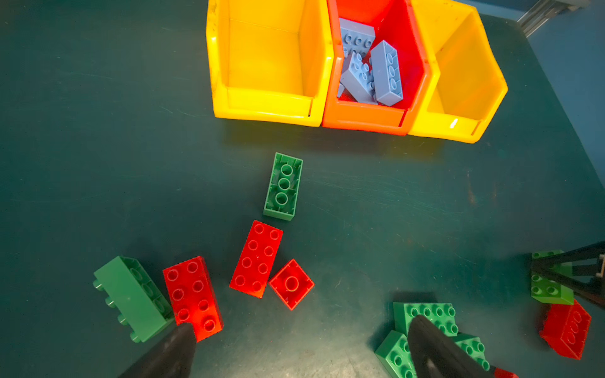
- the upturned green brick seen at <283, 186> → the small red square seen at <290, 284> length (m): 0.096
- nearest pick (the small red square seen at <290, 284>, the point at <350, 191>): small red square seen at <290, 284>
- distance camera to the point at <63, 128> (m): 0.212
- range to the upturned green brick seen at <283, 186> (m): 0.235
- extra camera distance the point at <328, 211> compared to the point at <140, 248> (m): 0.055
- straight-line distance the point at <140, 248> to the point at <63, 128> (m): 0.140
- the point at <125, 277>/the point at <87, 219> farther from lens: point at <87, 219>
